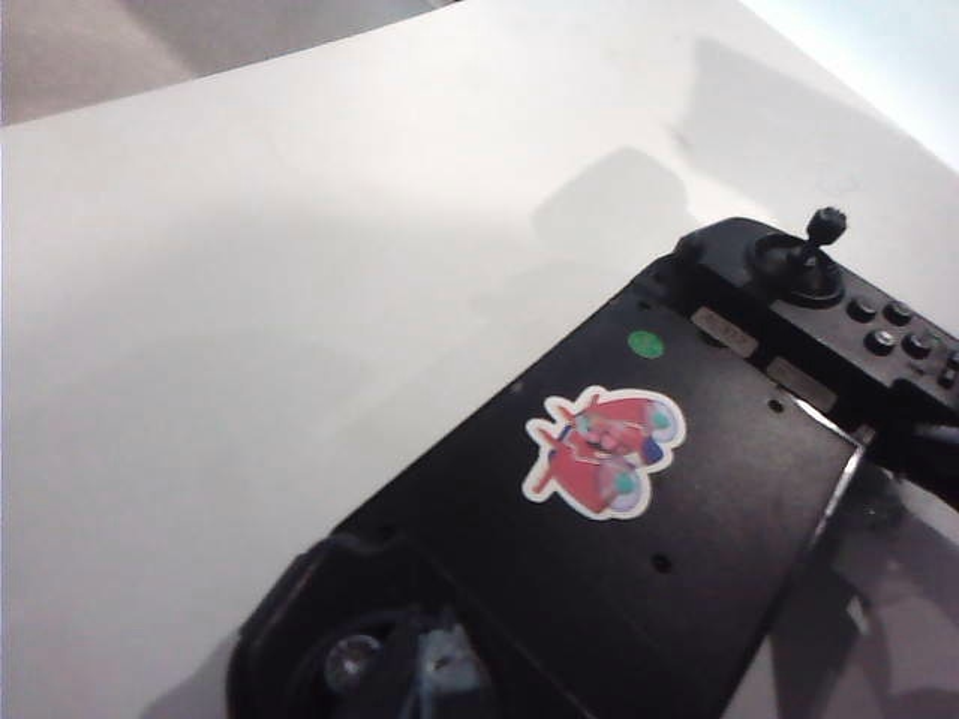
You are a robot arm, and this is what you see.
Query: The red-and-white cartoon sticker sits on which side of the fingers, left or right?
Result: right
Query: The red-and-white cartoon sticker — how far ahead of the fingertips along the approach axis?
Result: 3.0 inches
